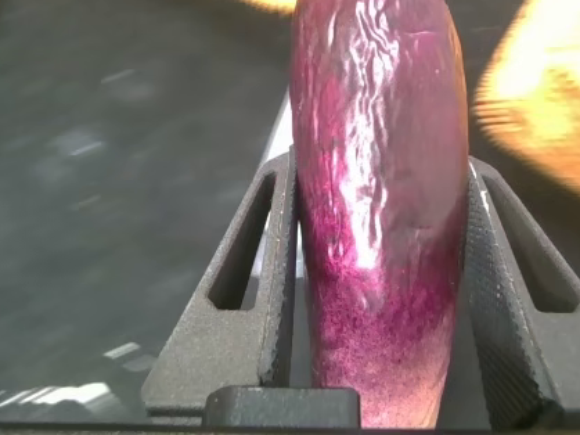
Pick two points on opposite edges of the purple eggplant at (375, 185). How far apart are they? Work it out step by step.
Actual span ≈ 4.0 cm
Edges: (298, 189), (466, 181)
Apparent span = √((466 − 298)² + (189 − 181)²) = 168 px
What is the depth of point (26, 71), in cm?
20.4
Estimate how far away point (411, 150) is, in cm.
9.7
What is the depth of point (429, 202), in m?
0.100
